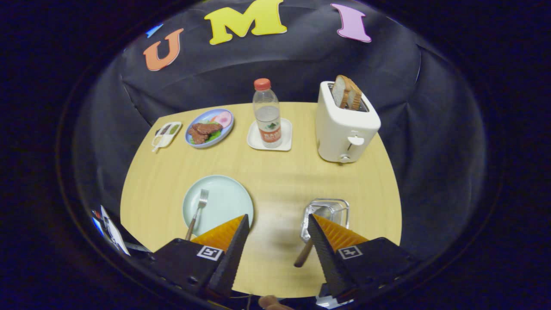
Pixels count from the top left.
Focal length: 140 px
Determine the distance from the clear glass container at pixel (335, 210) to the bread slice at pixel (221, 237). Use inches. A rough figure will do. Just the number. 11
